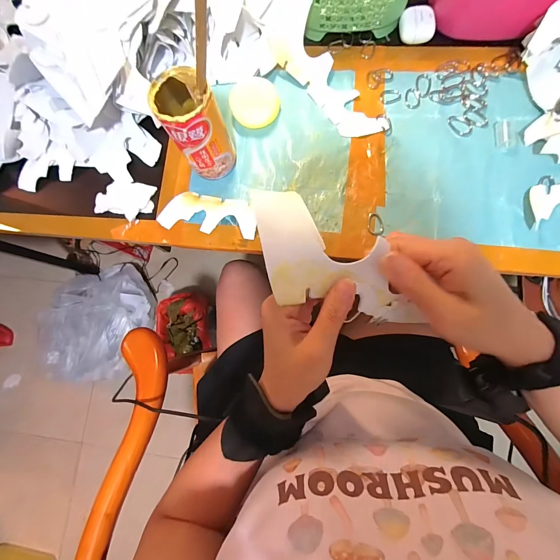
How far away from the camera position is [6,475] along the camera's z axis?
1118 millimetres

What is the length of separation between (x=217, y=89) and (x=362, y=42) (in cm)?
22.3

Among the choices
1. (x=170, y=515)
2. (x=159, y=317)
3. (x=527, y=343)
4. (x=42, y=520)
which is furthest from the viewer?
(x=42, y=520)

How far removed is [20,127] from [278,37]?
386mm

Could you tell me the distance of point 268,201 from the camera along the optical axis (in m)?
0.203

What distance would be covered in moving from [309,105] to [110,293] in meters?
0.971

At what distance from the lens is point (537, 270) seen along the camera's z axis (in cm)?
35.8

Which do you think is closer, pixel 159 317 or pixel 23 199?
pixel 23 199

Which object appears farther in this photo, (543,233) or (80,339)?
(80,339)

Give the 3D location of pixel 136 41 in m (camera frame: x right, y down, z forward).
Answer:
(-0.172, -0.285, 0.345)

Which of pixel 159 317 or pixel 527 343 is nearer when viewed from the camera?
pixel 527 343

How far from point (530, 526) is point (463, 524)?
4.0 cm

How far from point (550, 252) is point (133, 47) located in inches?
22.26

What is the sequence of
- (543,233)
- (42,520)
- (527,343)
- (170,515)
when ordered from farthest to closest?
(42,520)
(543,233)
(170,515)
(527,343)

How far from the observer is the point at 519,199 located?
0.368 metres

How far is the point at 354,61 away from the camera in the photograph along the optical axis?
41.7cm

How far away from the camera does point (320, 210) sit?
39.0cm

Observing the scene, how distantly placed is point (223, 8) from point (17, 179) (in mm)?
380

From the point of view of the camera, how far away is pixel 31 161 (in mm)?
415

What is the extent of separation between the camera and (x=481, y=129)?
38.8 cm

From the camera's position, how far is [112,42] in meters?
0.341

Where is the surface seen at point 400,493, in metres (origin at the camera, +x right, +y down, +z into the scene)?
(0.087, 0.155, 0.210)

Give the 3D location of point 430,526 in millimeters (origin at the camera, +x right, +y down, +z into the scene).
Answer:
(99, 161, 189)
